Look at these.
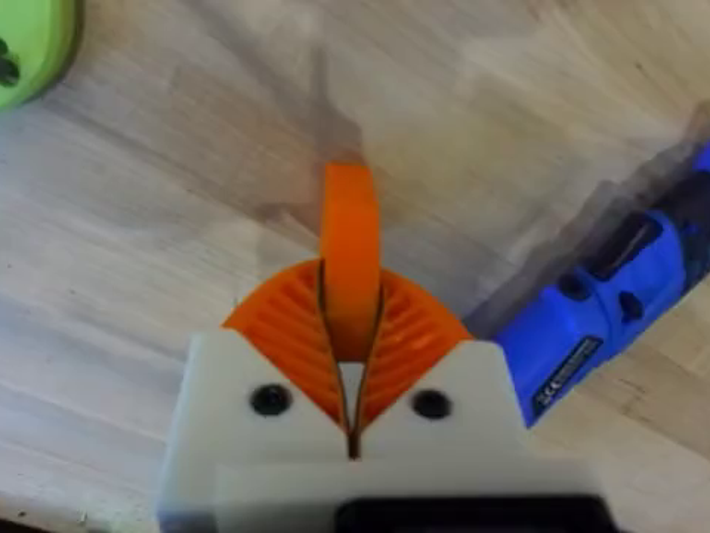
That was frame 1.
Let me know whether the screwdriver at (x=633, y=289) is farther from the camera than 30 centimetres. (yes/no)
no
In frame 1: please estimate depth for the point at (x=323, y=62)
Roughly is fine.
Looks like 22 centimetres.
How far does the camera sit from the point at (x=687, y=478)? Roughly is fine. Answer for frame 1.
Roughly 39 centimetres.
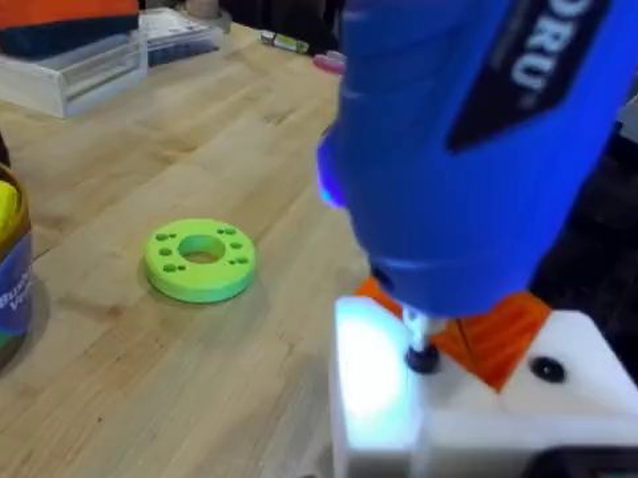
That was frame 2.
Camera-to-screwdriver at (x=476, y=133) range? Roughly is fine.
Looks like 9 centimetres.
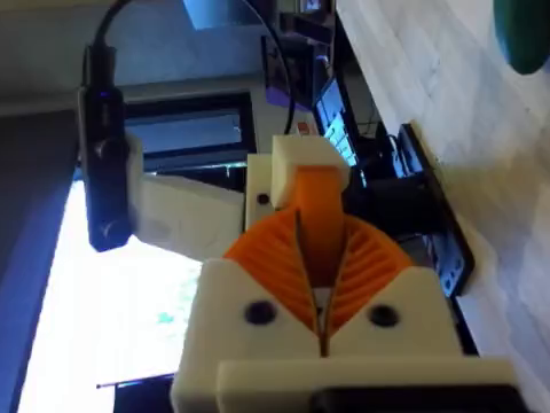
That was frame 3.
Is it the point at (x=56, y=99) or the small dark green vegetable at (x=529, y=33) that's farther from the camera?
The point at (x=56, y=99), by depth.
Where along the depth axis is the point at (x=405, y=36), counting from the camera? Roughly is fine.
46 centimetres or so.
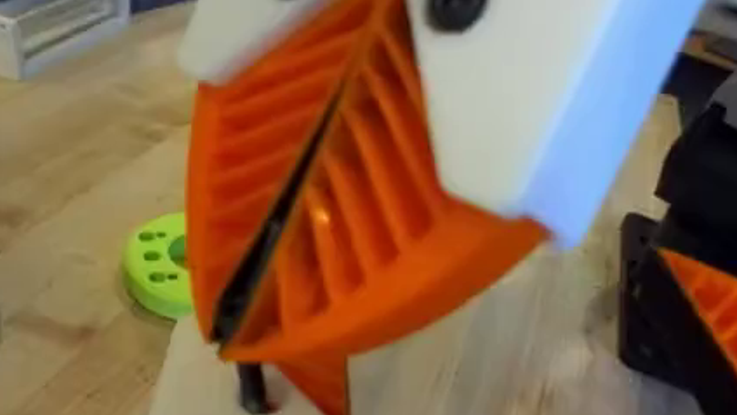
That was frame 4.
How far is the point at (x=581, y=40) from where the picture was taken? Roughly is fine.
Roughly 10 centimetres.
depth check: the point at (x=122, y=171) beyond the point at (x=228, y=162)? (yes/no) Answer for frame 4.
yes
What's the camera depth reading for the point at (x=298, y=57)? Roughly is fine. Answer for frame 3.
Approximately 179 centimetres.
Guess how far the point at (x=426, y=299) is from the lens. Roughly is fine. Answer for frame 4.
12 centimetres or so.
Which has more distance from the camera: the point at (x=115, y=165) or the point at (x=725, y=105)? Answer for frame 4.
I'd go with the point at (x=115, y=165).
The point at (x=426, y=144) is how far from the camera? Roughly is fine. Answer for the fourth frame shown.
Close to 12 centimetres.
